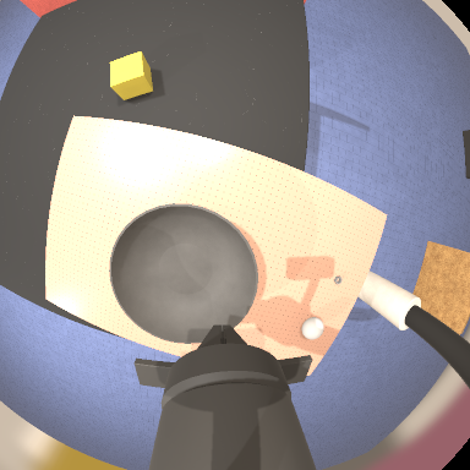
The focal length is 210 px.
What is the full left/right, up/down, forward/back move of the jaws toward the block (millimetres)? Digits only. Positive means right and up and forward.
(-118, +291, +95)
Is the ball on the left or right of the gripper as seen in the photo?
right
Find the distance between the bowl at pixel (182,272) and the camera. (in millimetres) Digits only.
304
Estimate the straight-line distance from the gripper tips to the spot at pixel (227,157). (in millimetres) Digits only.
225
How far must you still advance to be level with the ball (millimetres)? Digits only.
110
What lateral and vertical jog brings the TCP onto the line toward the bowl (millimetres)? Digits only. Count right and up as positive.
(-51, +5)
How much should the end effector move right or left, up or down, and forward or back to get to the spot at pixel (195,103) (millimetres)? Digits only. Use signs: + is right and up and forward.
(-33, +261, +145)
